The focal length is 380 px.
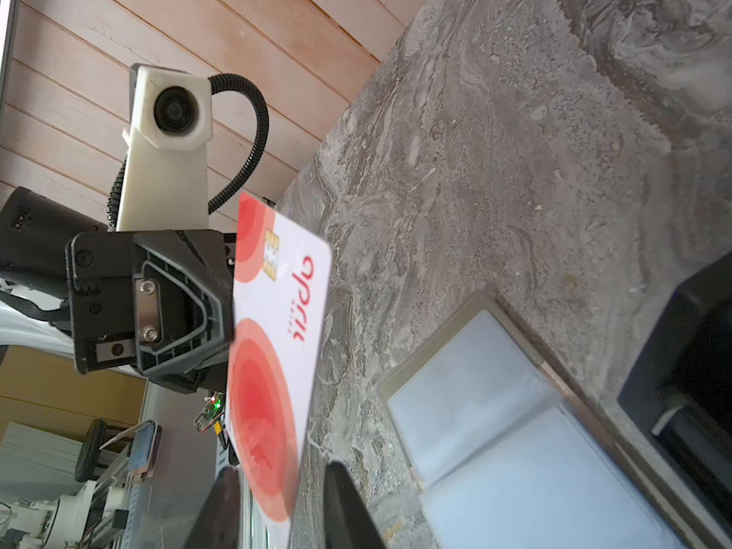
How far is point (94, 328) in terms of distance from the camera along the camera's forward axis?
0.518ft

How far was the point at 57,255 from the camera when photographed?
0.193 m

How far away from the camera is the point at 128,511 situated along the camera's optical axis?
0.636 metres

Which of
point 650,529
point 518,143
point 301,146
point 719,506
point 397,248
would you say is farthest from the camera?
point 301,146

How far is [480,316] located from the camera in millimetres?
256

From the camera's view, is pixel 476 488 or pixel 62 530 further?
pixel 62 530

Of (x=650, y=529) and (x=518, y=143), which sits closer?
(x=650, y=529)

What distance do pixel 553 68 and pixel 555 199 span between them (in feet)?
0.327

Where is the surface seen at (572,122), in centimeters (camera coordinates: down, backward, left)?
(-8.9, -27.1, -12.4)

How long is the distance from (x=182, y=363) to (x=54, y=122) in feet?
1.929

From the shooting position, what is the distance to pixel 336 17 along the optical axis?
1.664ft

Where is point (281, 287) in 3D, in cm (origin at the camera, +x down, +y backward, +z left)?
(0.3, -9.0, 2.1)

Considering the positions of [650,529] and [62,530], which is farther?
[62,530]

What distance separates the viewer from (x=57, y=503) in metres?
0.782

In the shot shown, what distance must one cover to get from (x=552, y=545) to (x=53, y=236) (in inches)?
11.86

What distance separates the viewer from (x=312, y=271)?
77 mm

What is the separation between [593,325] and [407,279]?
0.439 ft

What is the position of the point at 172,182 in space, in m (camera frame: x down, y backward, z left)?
(-0.046, -0.181, 0.102)

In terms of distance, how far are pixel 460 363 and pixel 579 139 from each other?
147 mm

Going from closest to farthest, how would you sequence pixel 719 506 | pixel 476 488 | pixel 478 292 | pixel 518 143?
pixel 719 506 < pixel 476 488 < pixel 478 292 < pixel 518 143

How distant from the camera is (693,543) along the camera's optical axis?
172mm

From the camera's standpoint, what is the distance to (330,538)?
7.6 cm

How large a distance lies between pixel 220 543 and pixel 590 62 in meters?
0.319
